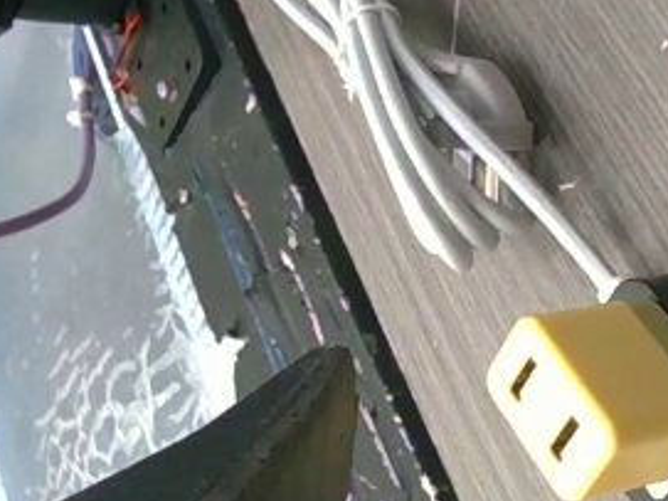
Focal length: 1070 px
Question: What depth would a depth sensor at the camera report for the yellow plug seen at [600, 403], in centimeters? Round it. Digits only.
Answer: 22

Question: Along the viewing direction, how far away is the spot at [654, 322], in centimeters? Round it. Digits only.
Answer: 25

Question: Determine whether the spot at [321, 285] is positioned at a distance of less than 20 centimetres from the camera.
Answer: Nope.

